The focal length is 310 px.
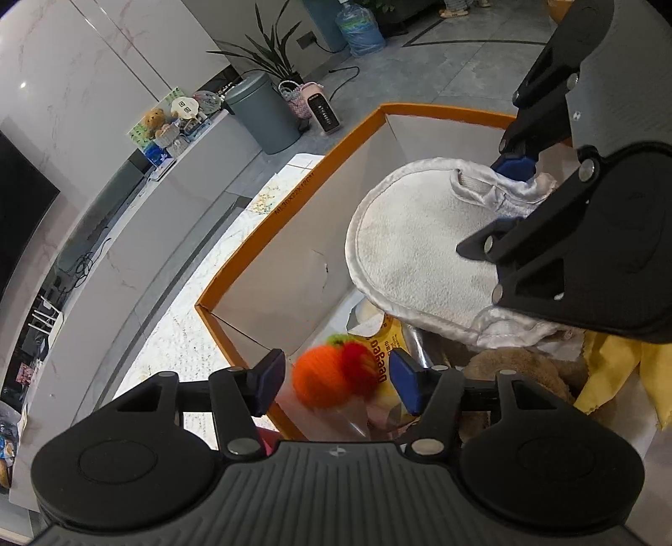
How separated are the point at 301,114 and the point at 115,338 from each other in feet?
4.879

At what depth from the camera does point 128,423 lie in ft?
0.189

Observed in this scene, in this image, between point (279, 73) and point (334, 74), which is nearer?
point (279, 73)

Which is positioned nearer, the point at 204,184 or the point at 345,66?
the point at 204,184

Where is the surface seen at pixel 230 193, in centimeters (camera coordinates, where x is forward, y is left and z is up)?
(144.2, 52.9, 43.5)

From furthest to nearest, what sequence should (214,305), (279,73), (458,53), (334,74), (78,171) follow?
(334,74)
(279,73)
(458,53)
(78,171)
(214,305)

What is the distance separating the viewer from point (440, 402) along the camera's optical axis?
7.5 centimetres

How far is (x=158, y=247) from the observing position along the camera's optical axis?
1341mm

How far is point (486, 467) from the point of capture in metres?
0.051

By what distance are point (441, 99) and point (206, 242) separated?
3.881 feet

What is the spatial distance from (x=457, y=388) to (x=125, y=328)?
165.6 cm

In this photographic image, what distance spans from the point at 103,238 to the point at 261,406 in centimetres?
170.3

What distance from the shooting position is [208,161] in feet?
4.471

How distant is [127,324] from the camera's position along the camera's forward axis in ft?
4.316

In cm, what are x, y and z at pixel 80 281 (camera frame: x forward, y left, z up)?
(118.4, 129.7, 0.0)

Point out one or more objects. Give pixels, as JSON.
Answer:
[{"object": "box", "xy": [294, 201]}, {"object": "crocheted orange-and-red toy", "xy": [332, 376]}]

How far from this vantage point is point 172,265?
1356 millimetres

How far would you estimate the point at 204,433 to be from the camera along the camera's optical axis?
0.243 m
